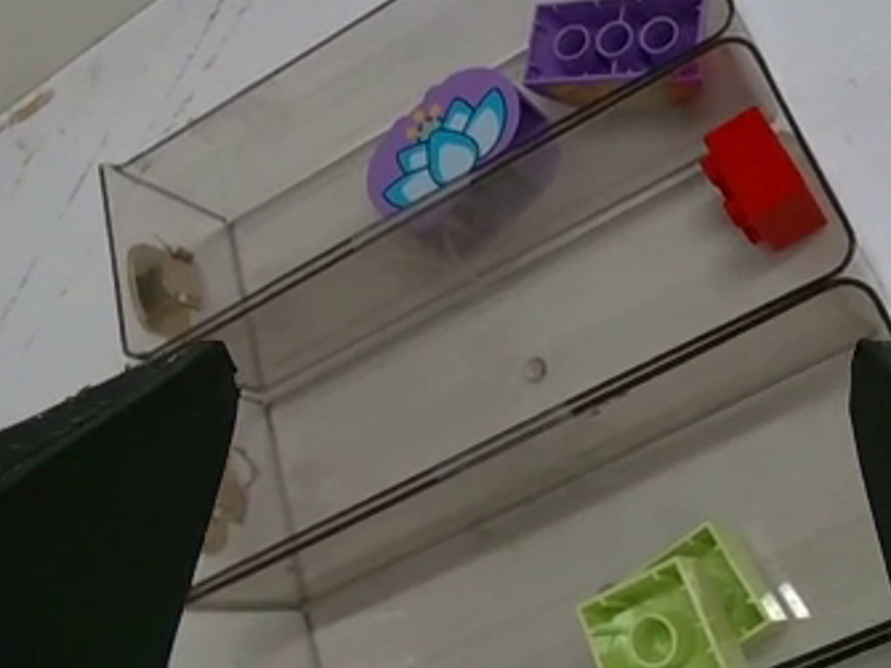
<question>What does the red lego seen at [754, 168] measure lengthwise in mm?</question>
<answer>It comes to about 42 millimeters.</answer>
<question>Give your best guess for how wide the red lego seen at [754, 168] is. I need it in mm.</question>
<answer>23 millimeters, roughly.</answer>
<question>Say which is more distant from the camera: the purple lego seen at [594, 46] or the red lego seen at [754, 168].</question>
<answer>The purple lego, I'd say.</answer>
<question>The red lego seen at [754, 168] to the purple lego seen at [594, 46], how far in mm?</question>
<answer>It's about 85 millimeters.</answer>
